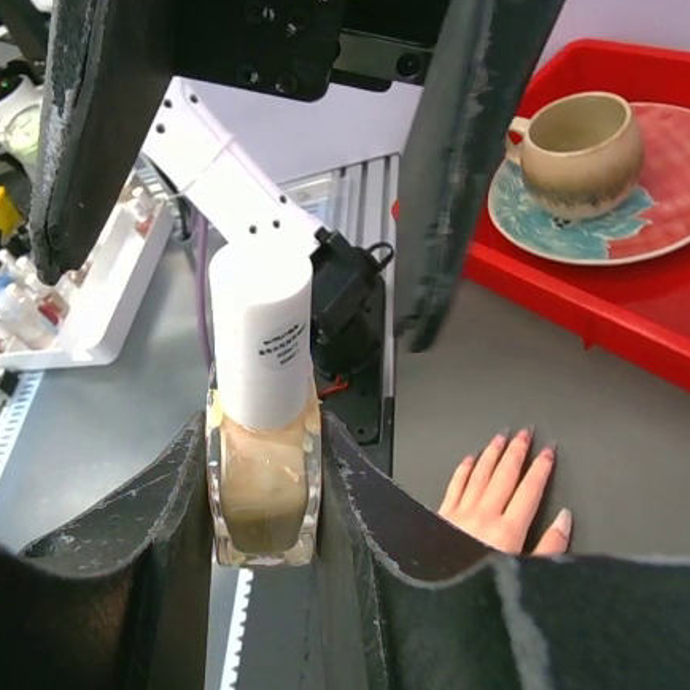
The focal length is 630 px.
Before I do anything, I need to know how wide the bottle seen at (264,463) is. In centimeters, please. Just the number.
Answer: 2.0
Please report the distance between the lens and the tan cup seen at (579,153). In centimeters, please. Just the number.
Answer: 52.3
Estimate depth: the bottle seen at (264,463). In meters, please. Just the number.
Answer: 0.108
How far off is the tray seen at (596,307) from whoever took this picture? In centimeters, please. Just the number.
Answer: 45.6
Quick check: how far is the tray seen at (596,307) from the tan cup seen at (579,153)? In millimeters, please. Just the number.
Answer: 151
